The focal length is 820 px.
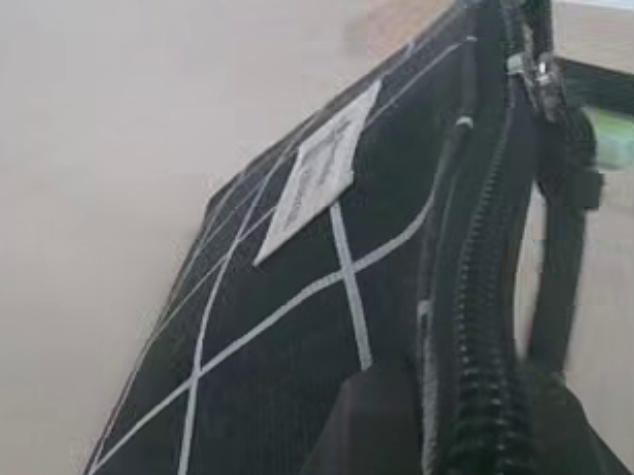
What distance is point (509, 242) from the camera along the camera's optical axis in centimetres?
8.8

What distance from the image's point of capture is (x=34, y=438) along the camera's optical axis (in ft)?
0.682

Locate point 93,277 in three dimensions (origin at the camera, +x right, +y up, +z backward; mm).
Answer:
(-74, -14, -278)

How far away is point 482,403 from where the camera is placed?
0.066 meters

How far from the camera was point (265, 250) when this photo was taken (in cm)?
16.2

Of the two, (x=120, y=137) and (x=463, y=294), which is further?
(x=120, y=137)

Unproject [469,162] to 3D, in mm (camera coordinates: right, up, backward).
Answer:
(19, 9, -104)

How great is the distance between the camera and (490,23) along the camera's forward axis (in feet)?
0.485

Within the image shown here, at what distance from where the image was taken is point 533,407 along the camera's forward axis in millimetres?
73

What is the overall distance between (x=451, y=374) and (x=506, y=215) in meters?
0.027

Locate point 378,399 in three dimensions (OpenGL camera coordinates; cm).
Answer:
(0.6, -1.5, -7.6)

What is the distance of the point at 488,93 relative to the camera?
124mm

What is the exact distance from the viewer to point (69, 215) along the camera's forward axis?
32.1 cm

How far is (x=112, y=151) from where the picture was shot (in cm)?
37.9

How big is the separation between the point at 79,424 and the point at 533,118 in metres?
0.147

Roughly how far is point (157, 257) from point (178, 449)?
16.3cm

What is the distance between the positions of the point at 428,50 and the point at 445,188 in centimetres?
6.7

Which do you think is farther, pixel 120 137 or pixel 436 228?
pixel 120 137

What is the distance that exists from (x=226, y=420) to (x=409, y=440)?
0.199 feet
